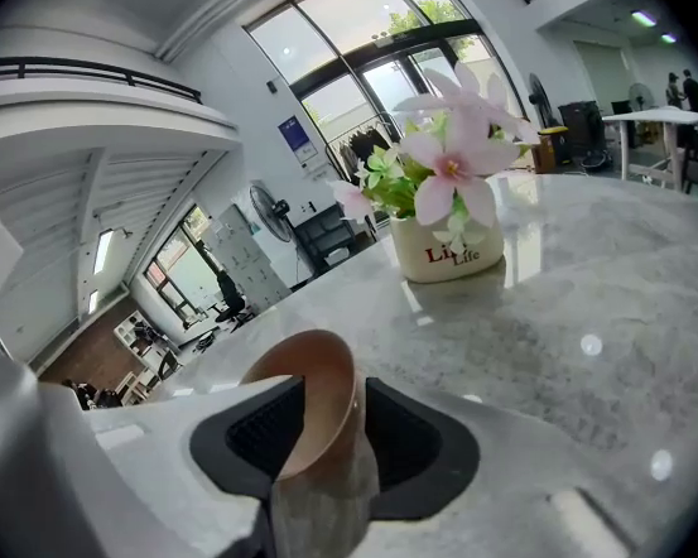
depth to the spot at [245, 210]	100.6in.
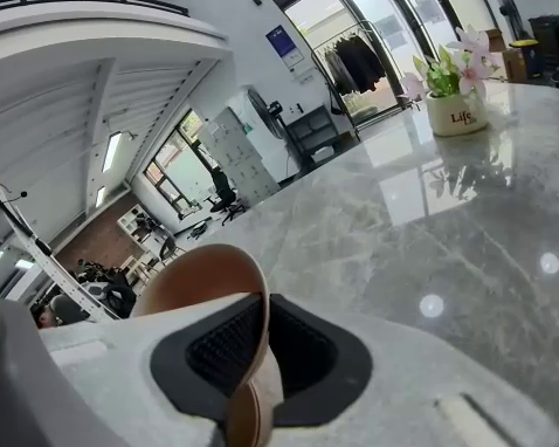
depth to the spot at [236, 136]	108.4in.
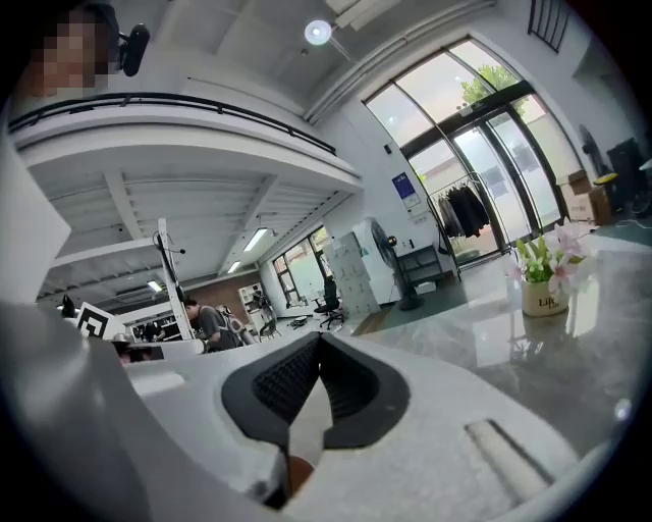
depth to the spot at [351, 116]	114.2in.
